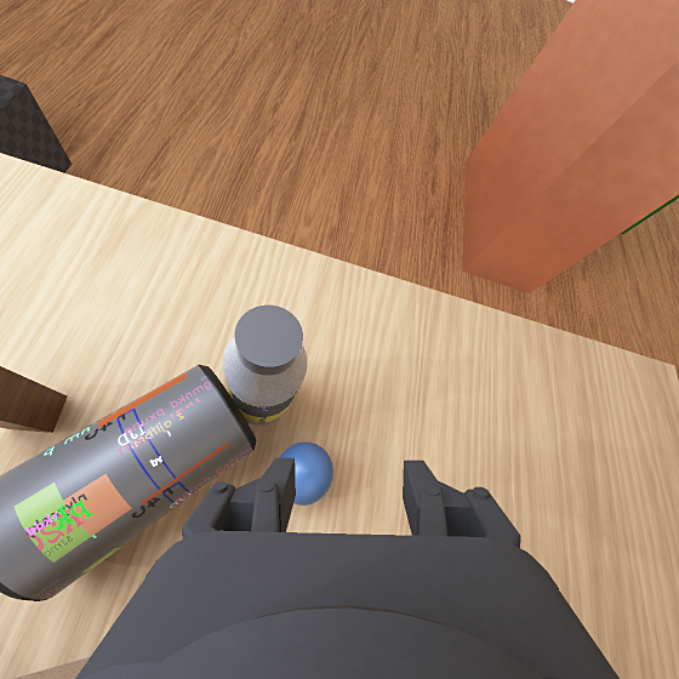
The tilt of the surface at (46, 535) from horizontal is 20 deg.
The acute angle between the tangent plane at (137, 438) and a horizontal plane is 8 deg.
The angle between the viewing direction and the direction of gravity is 27 deg.
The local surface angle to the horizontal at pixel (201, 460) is 43 deg.
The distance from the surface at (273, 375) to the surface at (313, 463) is 82 mm.
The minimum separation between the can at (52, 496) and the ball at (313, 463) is 18 mm.
